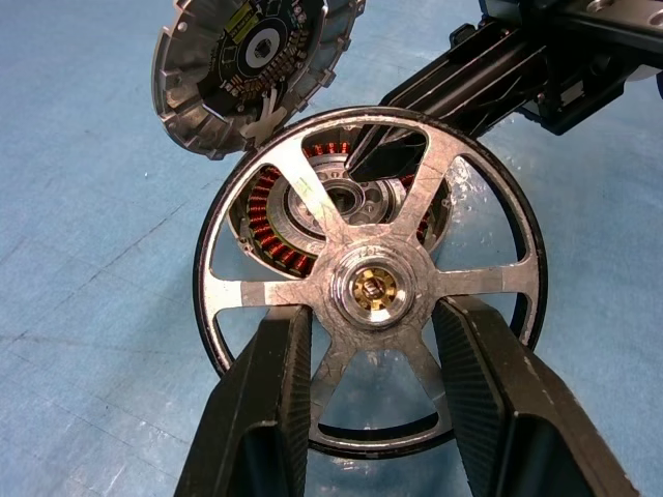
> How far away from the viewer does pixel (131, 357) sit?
About 15.7 cm.
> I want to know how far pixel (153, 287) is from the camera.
About 17.5 cm.
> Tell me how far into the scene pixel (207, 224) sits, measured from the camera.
About 9.5 cm.
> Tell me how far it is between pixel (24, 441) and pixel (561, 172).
About 25.8 cm.
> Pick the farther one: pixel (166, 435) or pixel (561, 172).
Pixel (561, 172).
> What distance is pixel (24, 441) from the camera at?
About 14.0 cm.
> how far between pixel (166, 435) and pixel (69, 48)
About 27.5 cm.
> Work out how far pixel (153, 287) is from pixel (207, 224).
About 9.6 cm.
